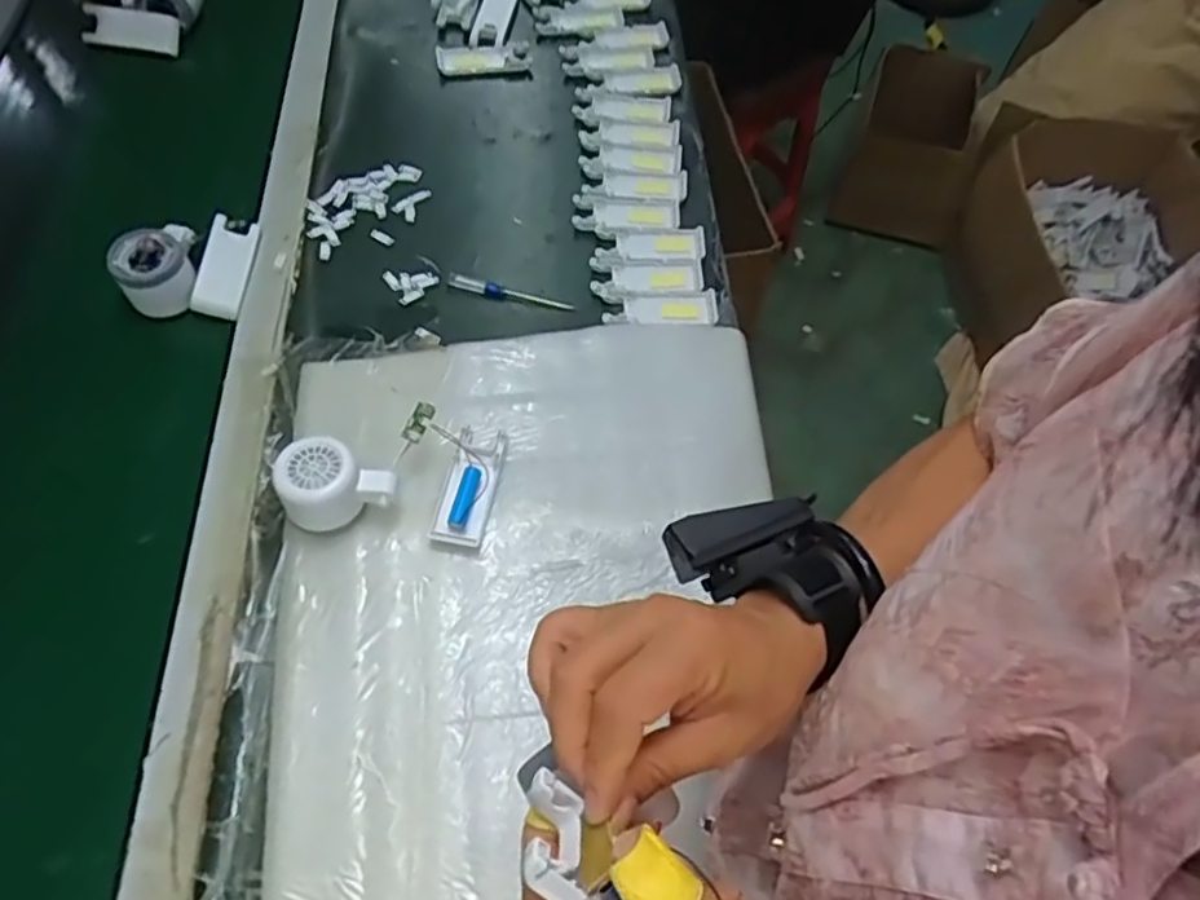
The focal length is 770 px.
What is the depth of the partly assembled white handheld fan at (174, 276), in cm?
68.0
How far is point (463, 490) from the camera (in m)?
0.596
